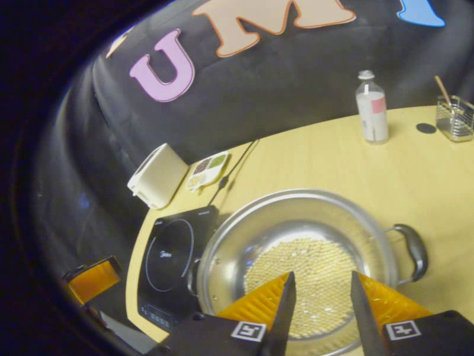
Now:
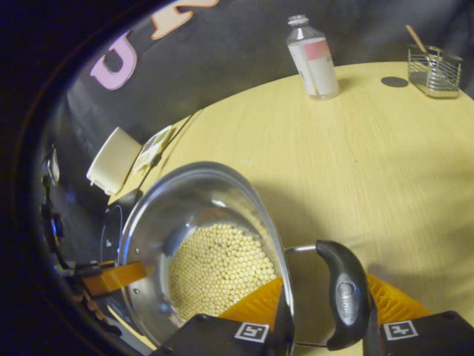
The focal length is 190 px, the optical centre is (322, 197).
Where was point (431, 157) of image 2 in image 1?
[456, 188]
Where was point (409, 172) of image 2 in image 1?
[443, 198]
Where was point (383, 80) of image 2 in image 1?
[417, 127]
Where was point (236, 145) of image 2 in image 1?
[312, 175]
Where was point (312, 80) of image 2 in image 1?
[372, 129]
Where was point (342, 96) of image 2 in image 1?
[390, 141]
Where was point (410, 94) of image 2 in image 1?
[438, 139]
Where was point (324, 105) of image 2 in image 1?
[378, 148]
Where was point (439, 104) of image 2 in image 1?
[459, 147]
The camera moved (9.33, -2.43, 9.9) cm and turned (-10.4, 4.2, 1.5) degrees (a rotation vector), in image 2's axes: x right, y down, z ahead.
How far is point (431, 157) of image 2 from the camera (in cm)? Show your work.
In image 1: (456, 188)
Lens distortion: too large to triangulate
Depth by eye ≈ 20.0 cm
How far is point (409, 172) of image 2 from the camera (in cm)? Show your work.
In image 1: (443, 198)
Lens distortion: too large to triangulate
Depth by eye ≈ 19.7 cm
